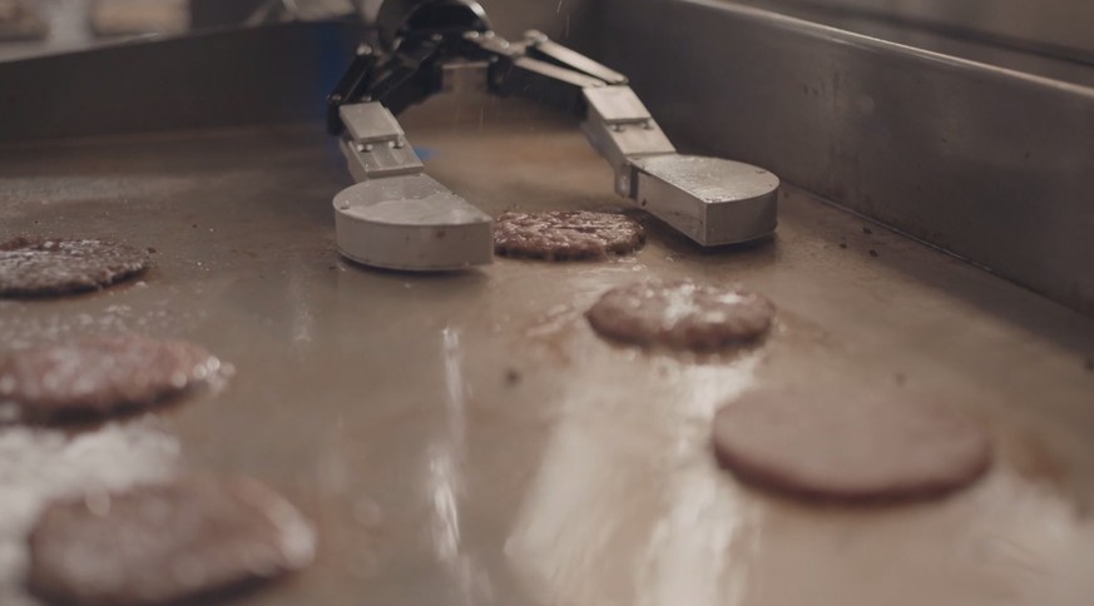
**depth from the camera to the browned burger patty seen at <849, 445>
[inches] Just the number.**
27.2

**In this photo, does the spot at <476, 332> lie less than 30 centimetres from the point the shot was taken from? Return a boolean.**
False

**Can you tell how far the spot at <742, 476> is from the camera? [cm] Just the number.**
68.0

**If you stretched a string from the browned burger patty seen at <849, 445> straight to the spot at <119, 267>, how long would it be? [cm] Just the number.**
36.6

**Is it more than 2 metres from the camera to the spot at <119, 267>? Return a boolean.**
False

